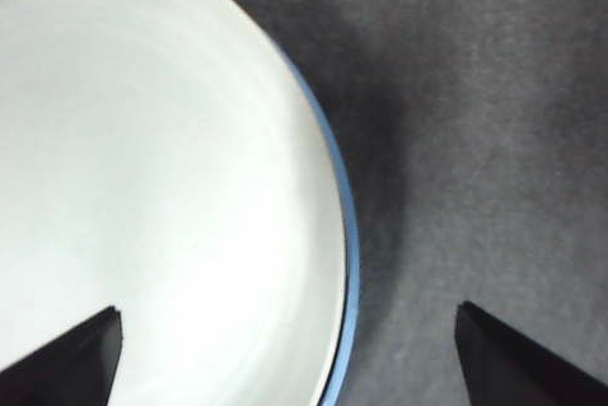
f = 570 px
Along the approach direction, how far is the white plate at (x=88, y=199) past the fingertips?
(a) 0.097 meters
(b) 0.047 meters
(a) 0.097 meters

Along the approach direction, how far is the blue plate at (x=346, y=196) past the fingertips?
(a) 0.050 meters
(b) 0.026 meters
(a) 0.050 meters

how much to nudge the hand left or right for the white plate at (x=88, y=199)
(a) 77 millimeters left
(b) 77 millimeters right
(a) 77 millimeters left

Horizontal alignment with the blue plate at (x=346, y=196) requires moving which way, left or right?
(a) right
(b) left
(a) right

